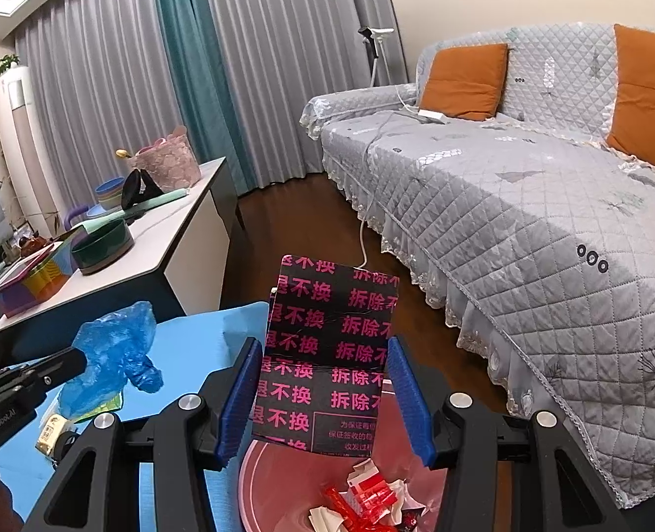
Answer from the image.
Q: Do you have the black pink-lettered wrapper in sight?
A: yep
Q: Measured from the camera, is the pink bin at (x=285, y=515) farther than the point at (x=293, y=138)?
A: nope
